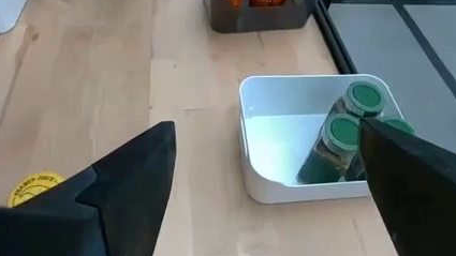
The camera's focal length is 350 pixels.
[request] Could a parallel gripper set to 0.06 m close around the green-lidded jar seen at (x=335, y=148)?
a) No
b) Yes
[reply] b)
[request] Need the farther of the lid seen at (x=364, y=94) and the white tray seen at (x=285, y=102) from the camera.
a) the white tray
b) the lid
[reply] a)
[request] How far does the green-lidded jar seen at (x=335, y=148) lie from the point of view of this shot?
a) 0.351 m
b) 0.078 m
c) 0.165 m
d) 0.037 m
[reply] a)
